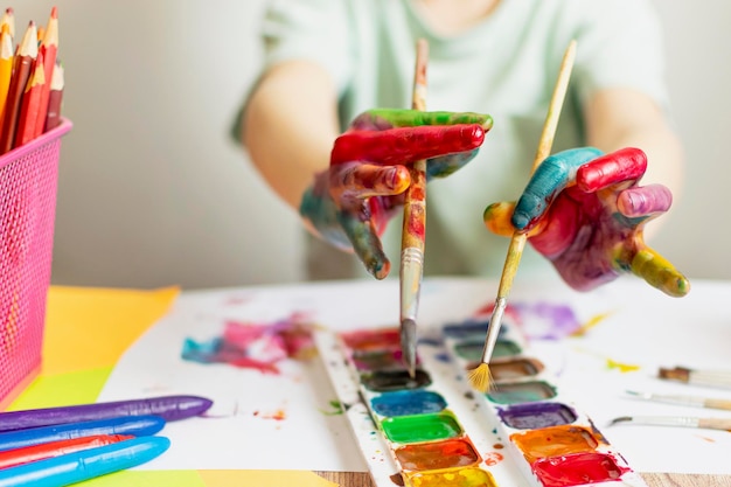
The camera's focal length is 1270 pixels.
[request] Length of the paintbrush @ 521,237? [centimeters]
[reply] 15.4
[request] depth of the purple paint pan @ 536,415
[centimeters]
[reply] 57.1
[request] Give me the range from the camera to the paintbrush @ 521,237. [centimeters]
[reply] 55.7
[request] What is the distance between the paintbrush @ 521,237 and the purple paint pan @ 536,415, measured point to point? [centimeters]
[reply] 8.1
